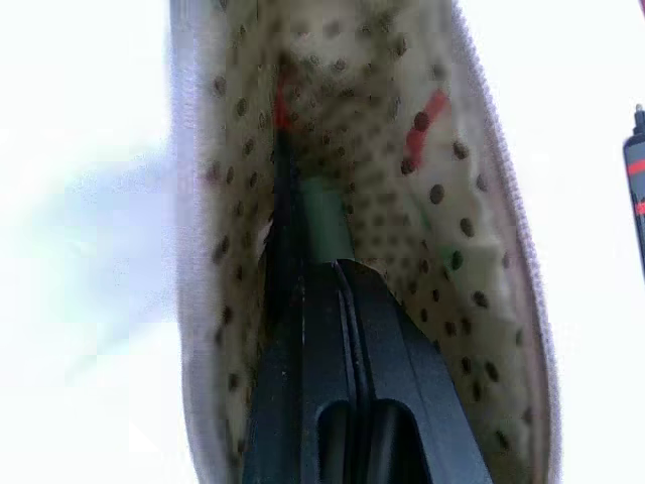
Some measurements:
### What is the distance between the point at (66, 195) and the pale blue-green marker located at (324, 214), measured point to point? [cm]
10.0 cm.

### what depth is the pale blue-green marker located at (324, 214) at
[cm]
12.6 cm.

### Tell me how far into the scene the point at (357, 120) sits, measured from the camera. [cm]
10.6 cm.

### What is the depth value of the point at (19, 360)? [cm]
13.4 cm.

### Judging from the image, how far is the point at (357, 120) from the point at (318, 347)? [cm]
6.6 cm.

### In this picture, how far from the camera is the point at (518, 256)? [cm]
6.3 cm.

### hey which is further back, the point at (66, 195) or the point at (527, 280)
The point at (66, 195).

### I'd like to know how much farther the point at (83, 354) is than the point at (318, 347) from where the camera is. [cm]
8.1 cm.

